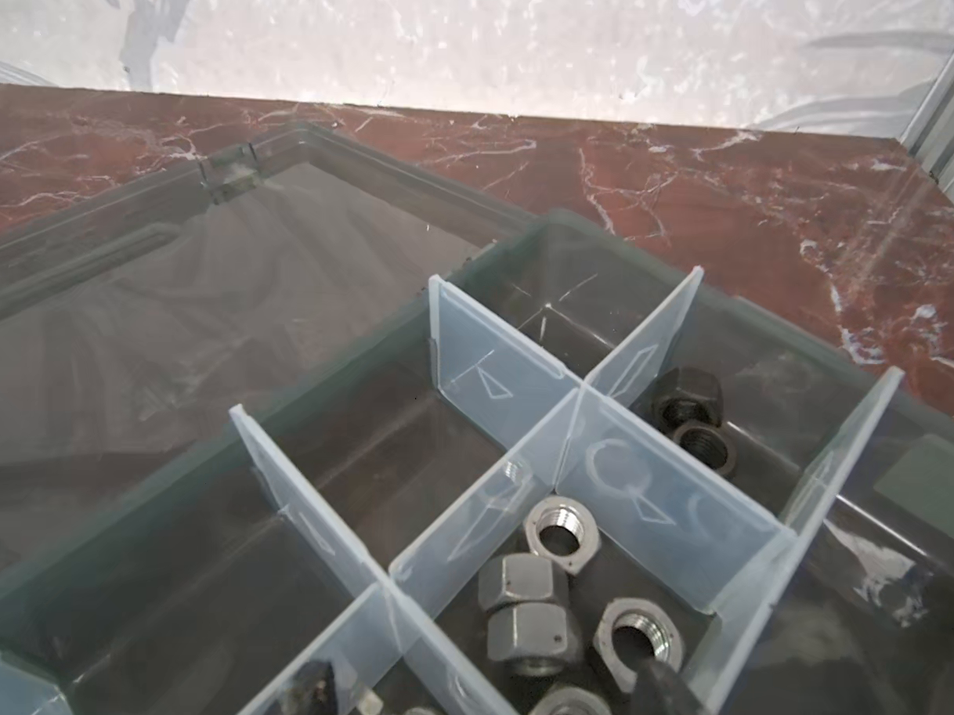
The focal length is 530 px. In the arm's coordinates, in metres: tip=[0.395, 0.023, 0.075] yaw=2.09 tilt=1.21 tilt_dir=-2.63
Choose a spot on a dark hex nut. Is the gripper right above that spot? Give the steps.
Dark hex nut: pixel (688, 391)
Going straight down, the gripper lands at: (472, 703)
Offset right in the image ≈ 0.079 m
Offset up in the image ≈ 0.102 m
Image right, in the arm's axes = (cos(yaw), sin(yaw)) = (cos(2.09), sin(2.09)) = (-0.496, 0.868)
Image up, in the arm's axes = (-sin(yaw), cos(yaw)) = (-0.868, -0.496)
Move = offset right × image right + offset up × image up = 0.079 × (-0.496, 0.868) + 0.102 × (-0.868, -0.496) = (-0.128, 0.018) m
New position = tip + move = (0.395, 0.023) + (-0.128, 0.018) = (0.267, 0.041) m
Length of the move = √((-0.128)² + 0.018²) = 0.129 m
Lined up (within 0.02 m)? 0.129 ≥ 0.02, so no
